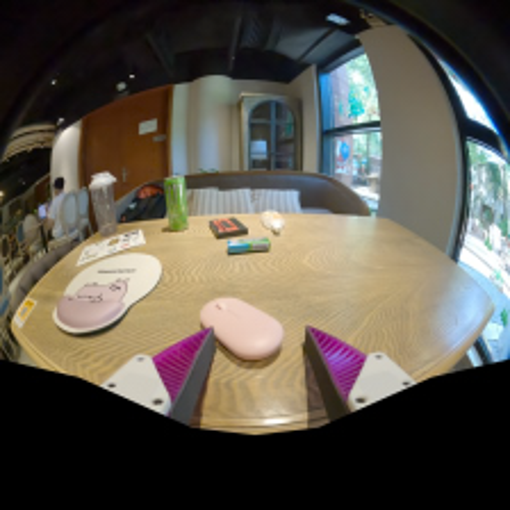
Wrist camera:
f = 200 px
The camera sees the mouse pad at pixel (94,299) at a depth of 24 centimetres.
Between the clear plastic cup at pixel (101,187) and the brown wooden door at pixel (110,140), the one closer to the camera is the clear plastic cup.
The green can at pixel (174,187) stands 14 centimetres high.
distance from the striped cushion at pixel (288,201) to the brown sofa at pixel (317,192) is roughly 34 centimetres
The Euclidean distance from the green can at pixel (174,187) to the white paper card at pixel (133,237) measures 19 centimetres.
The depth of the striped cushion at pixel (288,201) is 132 centimetres.
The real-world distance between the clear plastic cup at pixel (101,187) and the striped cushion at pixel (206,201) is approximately 87 centimetres.
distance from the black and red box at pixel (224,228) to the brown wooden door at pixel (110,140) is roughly 347 centimetres
